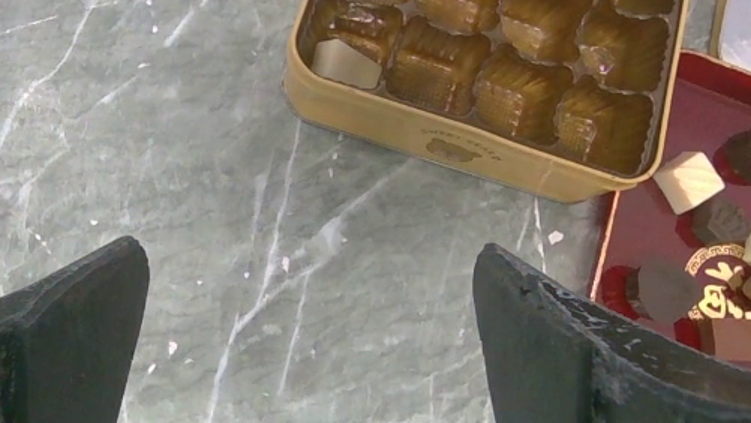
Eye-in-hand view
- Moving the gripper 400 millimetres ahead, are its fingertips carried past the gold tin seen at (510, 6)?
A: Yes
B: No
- A
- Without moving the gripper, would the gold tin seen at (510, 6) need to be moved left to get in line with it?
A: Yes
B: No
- A
